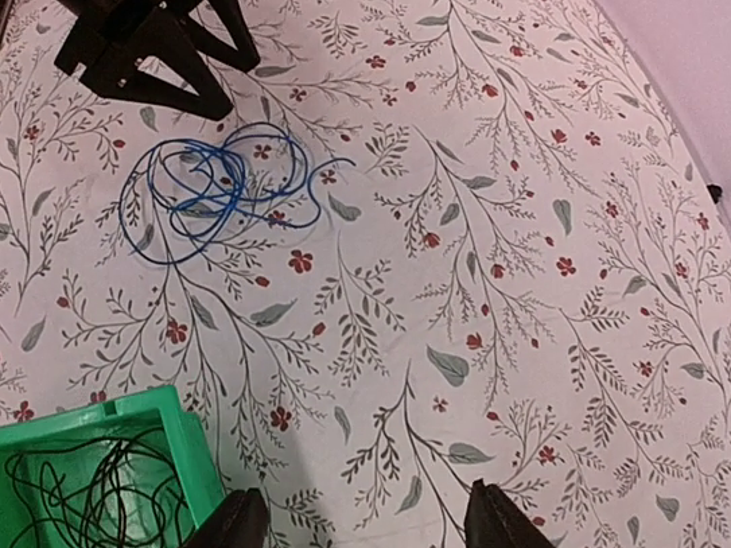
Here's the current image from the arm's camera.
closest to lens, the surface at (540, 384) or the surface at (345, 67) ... The surface at (540, 384)
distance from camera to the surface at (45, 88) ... 0.329 m
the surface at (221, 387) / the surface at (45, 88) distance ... 0.324 m
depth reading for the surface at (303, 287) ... 0.301 m
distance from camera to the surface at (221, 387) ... 0.274 m
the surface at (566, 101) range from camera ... 0.392 m
